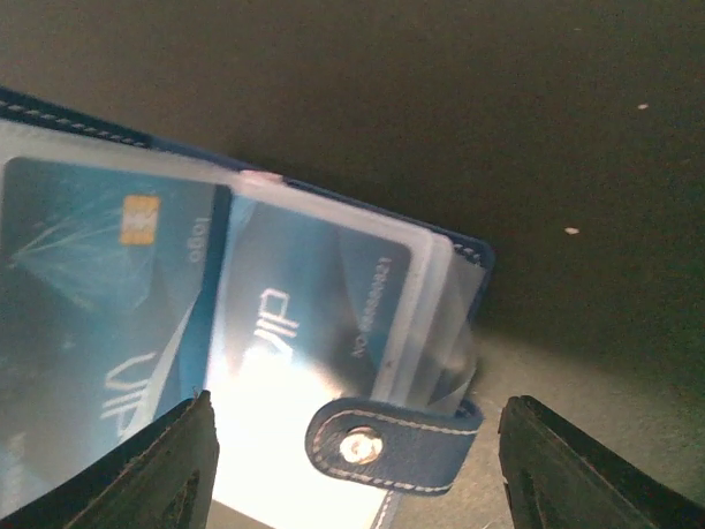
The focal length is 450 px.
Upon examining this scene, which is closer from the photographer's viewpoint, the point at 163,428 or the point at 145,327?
the point at 163,428

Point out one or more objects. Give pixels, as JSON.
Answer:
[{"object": "clear sleeves", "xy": [442, 297]}]

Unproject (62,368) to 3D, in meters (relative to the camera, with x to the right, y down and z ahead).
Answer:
(-0.058, 0.021, 0.089)

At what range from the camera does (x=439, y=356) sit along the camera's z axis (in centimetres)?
12.2

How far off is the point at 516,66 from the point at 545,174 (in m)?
0.028

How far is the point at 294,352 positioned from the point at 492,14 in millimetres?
101

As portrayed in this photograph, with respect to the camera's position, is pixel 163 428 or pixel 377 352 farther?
pixel 377 352

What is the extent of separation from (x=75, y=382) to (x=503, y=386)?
10.6cm

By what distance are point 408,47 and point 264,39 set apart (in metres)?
0.041

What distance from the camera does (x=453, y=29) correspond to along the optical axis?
0.114 meters

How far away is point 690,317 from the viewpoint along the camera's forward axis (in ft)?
0.368

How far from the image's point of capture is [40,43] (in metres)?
0.142

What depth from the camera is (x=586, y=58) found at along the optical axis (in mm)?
109

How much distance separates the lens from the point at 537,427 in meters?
0.078

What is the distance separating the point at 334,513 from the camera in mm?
132

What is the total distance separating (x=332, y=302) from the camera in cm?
11.9

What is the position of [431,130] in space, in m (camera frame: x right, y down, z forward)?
(0.021, -0.035, 0.119)
